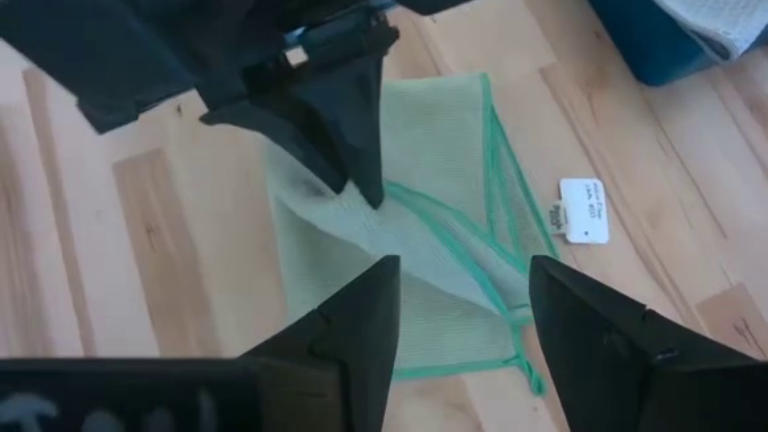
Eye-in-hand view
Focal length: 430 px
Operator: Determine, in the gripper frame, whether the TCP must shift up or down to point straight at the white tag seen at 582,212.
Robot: down
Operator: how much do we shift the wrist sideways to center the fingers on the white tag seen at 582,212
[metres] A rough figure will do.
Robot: right: 0.11 m
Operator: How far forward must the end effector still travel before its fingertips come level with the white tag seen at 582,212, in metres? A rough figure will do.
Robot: about 0.20 m
